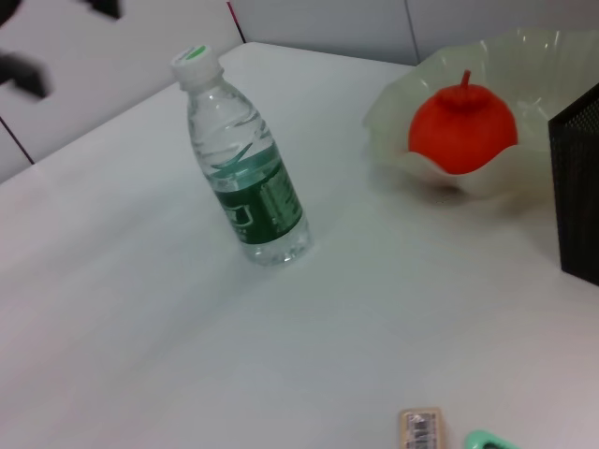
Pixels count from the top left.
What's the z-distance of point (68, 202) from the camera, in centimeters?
70.6 centimeters
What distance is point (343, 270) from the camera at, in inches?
17.1 inches
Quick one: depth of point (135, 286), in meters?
0.513 meters
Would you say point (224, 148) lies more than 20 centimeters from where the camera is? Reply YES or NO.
YES
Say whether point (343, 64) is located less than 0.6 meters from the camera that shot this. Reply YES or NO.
NO
